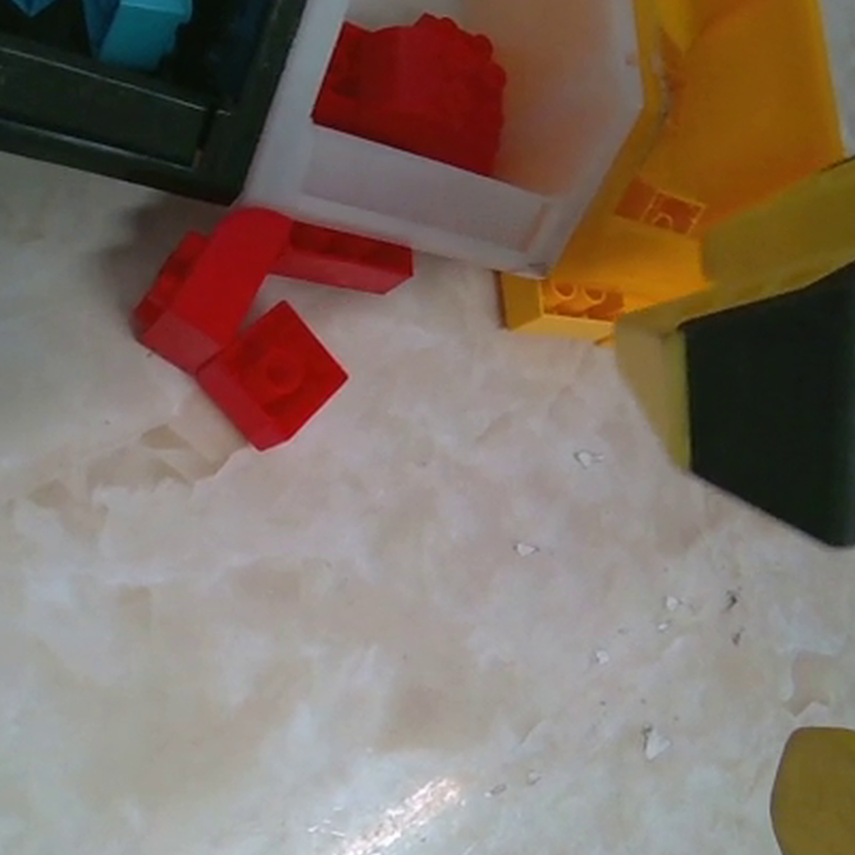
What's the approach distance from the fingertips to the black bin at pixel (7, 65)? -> 15.8 cm
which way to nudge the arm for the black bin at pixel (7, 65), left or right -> Left
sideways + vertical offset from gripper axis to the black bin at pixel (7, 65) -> 8.8 cm to the left / 6.9 cm up
